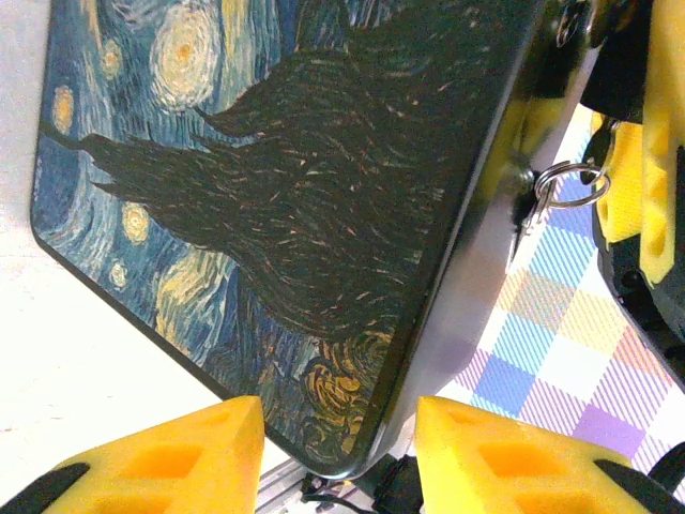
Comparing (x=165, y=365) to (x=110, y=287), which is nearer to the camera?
(x=110, y=287)

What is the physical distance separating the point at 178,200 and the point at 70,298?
130 millimetres

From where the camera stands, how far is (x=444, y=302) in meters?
0.088

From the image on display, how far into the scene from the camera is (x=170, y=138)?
0.400 feet

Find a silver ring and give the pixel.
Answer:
[566, 182]

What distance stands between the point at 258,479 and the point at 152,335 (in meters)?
0.065

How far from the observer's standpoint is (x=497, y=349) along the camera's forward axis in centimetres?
79.8

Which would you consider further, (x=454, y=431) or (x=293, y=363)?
(x=293, y=363)

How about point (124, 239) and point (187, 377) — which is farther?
point (187, 377)

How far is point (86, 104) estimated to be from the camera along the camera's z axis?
148mm

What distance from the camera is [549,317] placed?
0.747 m

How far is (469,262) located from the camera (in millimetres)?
90

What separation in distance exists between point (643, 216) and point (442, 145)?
5.6 centimetres

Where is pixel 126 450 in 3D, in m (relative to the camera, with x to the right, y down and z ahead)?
(-0.033, 0.031, 0.067)

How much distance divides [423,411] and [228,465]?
4.0 cm

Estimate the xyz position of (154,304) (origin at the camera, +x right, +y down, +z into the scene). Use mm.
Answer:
(-57, 14, 131)

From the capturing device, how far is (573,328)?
0.726 metres

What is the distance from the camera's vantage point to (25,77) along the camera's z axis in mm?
163
